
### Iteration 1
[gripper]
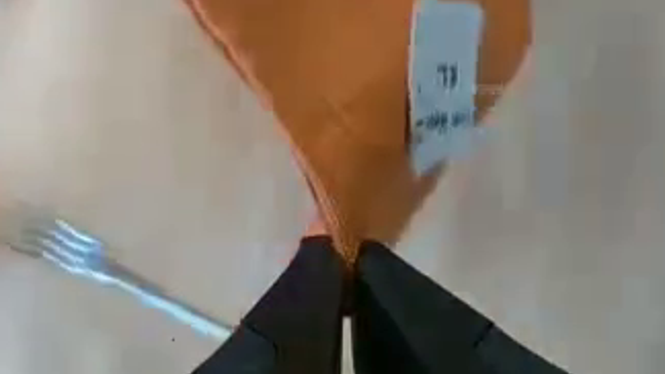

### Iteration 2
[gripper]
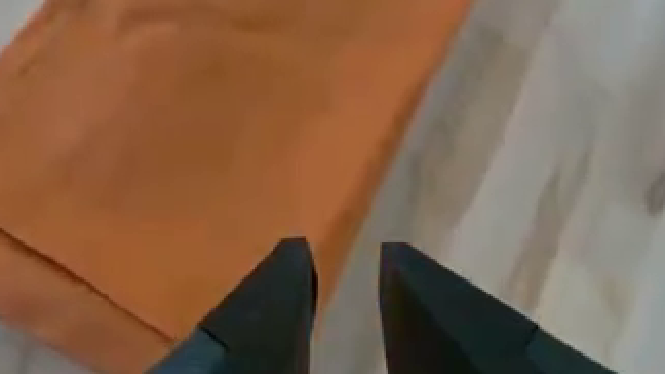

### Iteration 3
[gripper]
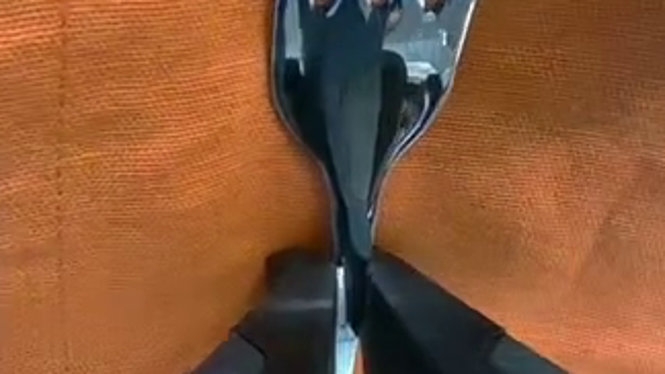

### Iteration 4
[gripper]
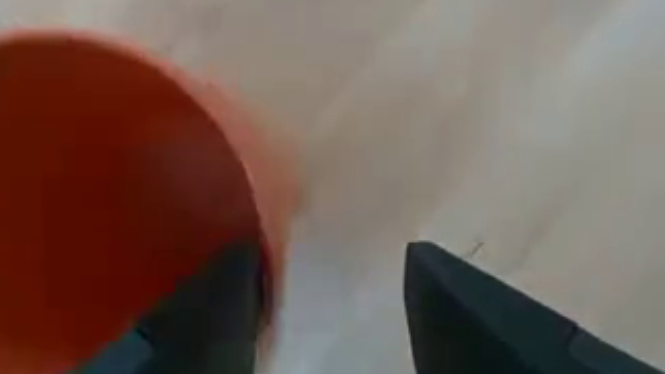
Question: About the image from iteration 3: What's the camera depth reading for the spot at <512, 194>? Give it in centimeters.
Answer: approx. 10.4 cm

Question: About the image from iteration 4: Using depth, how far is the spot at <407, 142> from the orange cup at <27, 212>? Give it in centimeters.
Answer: approx. 10.8 cm

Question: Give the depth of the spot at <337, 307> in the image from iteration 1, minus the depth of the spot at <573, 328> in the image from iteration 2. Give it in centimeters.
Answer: -20.3 cm

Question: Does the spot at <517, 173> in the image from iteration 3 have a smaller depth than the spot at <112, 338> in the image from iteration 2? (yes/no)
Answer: yes

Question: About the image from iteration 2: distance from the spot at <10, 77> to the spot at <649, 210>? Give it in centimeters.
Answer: approx. 26.9 cm

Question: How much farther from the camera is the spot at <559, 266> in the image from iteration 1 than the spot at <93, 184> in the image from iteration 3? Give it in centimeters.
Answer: 25.0 cm

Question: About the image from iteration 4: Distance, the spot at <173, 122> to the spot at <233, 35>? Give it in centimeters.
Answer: approx. 3.7 cm

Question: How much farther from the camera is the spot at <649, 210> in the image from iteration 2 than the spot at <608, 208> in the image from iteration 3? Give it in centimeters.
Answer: 20.0 cm

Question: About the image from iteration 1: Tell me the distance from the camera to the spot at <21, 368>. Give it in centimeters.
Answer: approx. 41.1 cm

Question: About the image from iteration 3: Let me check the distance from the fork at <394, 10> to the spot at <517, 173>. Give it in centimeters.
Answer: approx. 3.3 cm

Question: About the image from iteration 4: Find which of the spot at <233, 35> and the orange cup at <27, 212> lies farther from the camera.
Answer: the spot at <233, 35>

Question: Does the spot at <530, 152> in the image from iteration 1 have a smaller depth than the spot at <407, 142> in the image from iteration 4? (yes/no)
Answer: no

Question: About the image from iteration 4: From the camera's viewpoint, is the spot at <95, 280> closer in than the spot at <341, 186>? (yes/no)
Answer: yes

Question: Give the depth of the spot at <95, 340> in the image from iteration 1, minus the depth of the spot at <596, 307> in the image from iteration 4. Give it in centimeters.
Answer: 19.7 cm

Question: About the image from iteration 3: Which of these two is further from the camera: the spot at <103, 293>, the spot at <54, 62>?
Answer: the spot at <103, 293>

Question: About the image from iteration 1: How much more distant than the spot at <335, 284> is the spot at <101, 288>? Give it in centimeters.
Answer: approx. 30.8 cm

